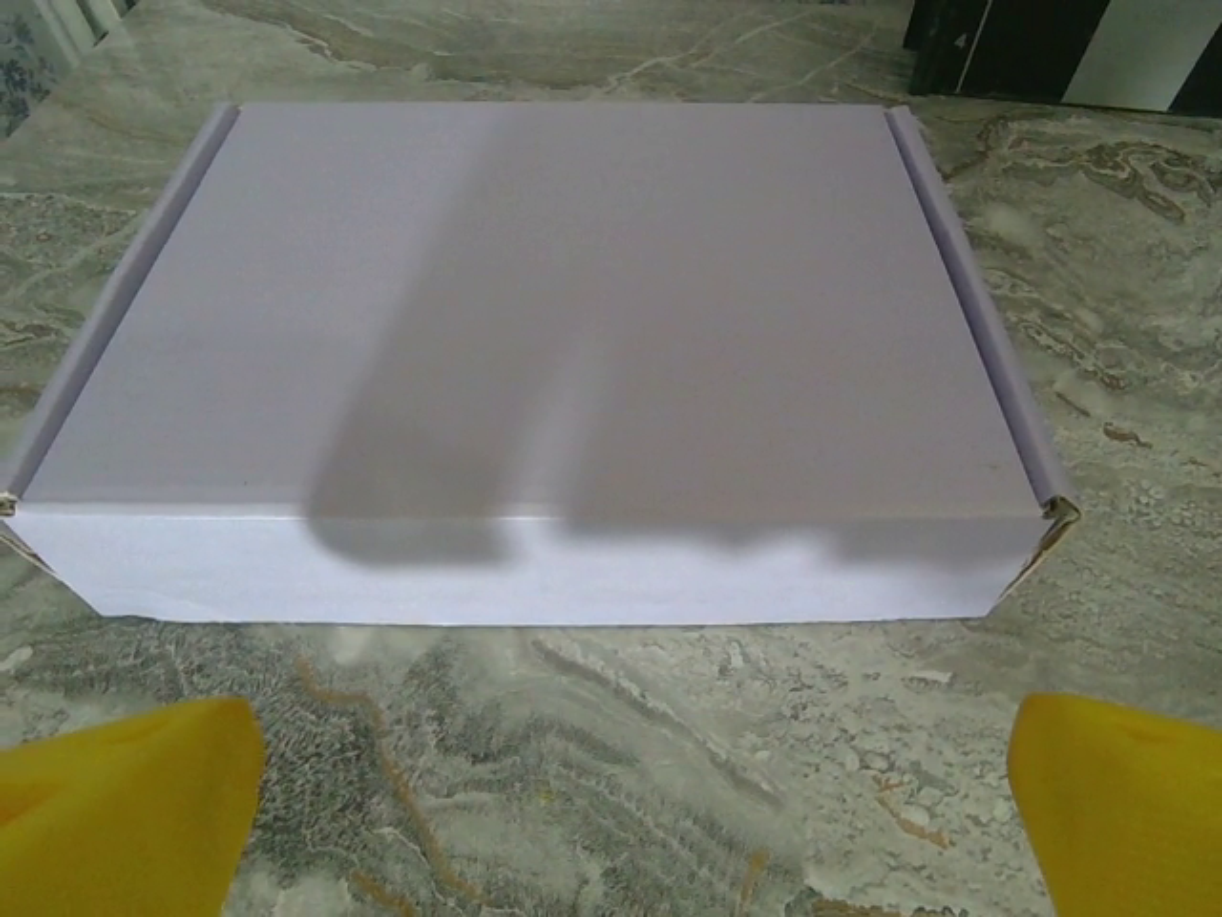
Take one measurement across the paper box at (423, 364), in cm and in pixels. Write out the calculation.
Physical size ≈ 20.0 cm
Opposite edges: (62, 364), (1016, 364)
Apparent size = 1016 − 62 = 954 px
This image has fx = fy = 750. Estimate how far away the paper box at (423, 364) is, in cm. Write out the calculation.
Distance = focal length × physical size / apparent size = 750 × 20.0 / 954 = 15.7 cm
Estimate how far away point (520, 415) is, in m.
0.150
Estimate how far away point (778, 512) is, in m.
0.137
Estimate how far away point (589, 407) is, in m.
0.151
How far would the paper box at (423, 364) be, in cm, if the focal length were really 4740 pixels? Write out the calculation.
Distance = focal length × physical size / apparent size = 4740 × 20.0 / 954 = 99.4 cm
